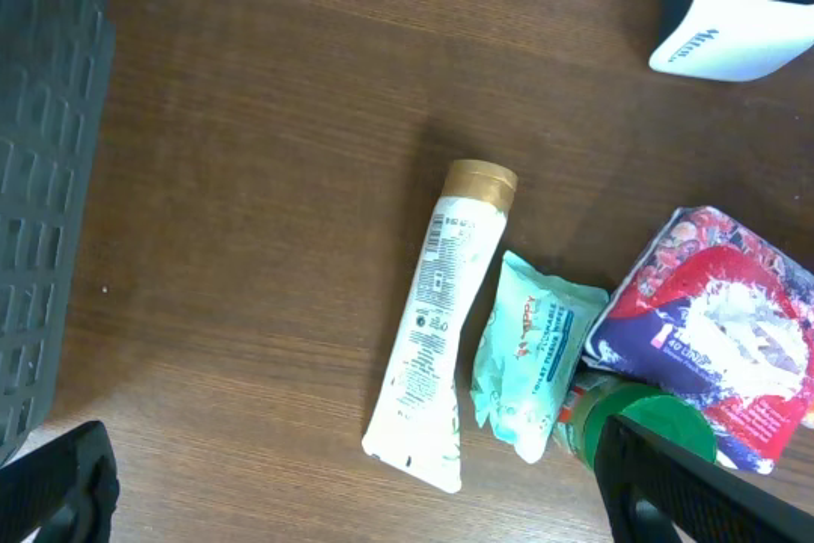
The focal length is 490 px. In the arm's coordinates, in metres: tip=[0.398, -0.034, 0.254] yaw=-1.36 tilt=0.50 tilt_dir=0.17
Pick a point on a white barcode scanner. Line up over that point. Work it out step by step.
White barcode scanner: pixel (734, 39)
Going straight down, the gripper lands at: (350, 335)
Error right in the image ≈ 0.252 m
Error up in the image ≈ 0.199 m
Image right, in the arm's axes = (cos(yaw), sin(yaw)) = (cos(-1.36), sin(-1.36)) = (0.209, -0.978)
Image up, in the arm's axes = (-sin(yaw), cos(yaw)) = (0.978, 0.209)
Move = error right × image right + error up × image up = 0.252 × (0.209, -0.978) + 0.199 × (0.978, 0.209) = (0.247, -0.205) m
Goal = tip + move = (0.398, -0.034) + (0.247, -0.205) = (0.645, -0.239) m
Distance to move = √(0.247² + (-0.205)²) = 0.321 m
Lined up before the move (within 0.02 m)? 0.321 ≥ 0.02, so no
